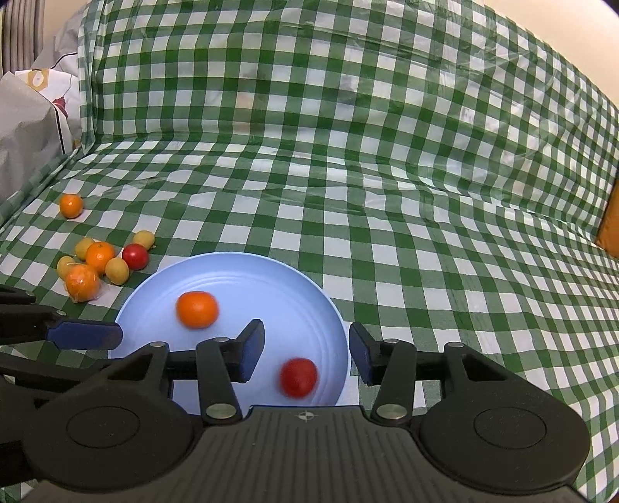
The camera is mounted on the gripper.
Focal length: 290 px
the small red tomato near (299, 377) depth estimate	19.8cm
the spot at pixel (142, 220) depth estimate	32.8cm
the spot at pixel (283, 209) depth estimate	37.7cm
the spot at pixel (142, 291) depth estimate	23.0cm
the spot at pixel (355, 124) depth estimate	48.4cm
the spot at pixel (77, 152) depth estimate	41.7cm
